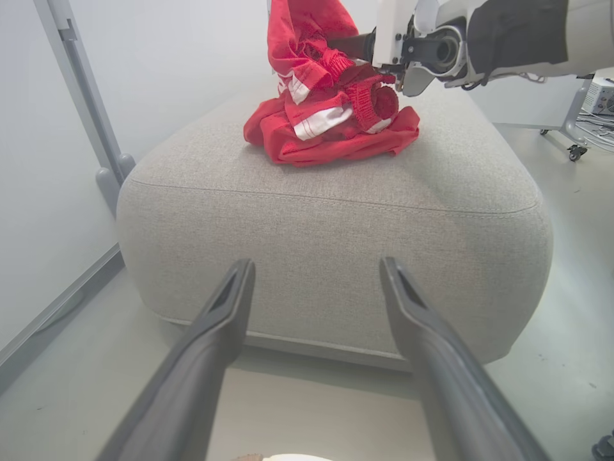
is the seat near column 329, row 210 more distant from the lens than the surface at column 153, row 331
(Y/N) N
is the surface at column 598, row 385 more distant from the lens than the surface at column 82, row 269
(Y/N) N
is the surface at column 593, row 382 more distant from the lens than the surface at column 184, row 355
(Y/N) Y
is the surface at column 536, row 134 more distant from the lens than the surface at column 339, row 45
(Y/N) Y
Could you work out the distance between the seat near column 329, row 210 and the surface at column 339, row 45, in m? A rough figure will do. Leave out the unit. 0.18
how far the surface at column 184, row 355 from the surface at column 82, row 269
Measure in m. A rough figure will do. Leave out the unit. 0.72
